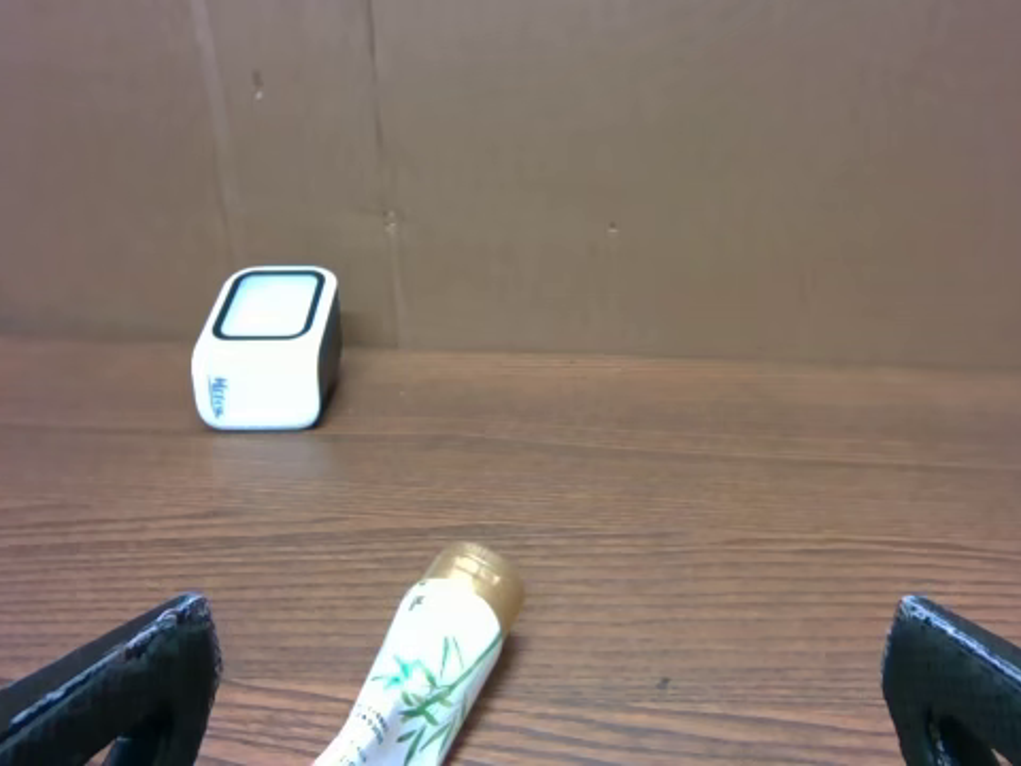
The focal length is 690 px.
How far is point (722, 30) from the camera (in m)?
0.527
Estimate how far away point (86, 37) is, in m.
0.557
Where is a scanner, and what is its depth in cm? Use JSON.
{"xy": [271, 347], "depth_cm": 49.5}
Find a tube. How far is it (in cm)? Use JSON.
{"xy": [420, 664], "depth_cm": 25.8}
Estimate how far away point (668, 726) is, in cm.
29.3
